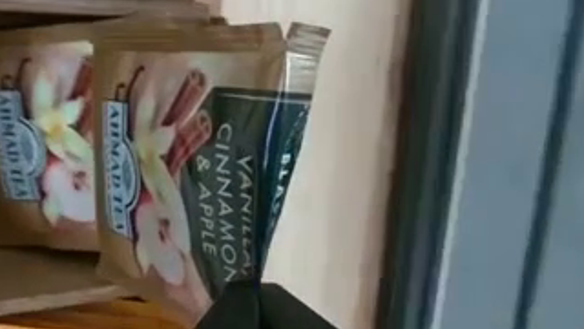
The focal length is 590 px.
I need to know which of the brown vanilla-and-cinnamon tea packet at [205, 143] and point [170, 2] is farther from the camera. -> Point [170, 2] is the farther one.
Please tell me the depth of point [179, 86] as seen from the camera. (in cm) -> It's about 11.6 cm away.
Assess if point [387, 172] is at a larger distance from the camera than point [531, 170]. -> no
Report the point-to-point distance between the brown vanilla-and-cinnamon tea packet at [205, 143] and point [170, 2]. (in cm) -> Estimated: 7.0 cm.
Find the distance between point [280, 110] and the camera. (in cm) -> 10.4 cm or so.
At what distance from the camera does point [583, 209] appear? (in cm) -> Point [583, 209] sits about 199.9 cm away.
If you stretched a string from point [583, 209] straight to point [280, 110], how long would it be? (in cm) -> ~210.2 cm
